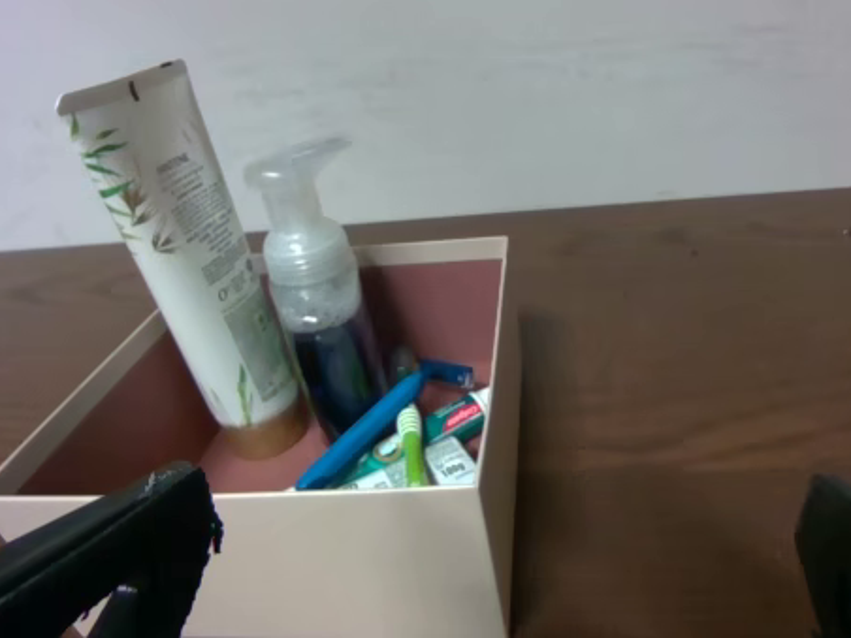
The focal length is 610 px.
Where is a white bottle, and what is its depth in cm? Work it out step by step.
Location: (307, 251)
Opposite edges: (273, 295), (358, 282)
Apparent span = sqrt((358 - 273)^2 + (295 - 282)^2) = 86 px
Real span: about 4.2 cm
Depth = focal length * real span / apparent span = 610 * 4.2 / 86 = 29.8 cm
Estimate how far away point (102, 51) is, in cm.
55.4
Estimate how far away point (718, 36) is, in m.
0.518
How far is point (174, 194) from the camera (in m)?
0.278
